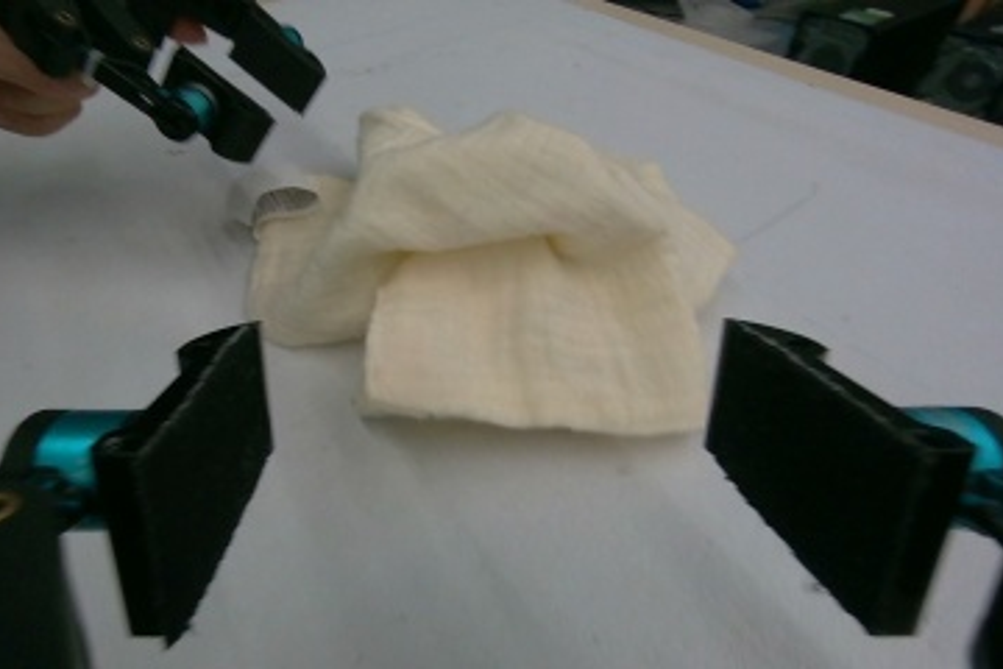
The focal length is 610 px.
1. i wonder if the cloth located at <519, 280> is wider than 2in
yes
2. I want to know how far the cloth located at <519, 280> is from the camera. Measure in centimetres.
20.2cm
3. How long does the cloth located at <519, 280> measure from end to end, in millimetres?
189mm
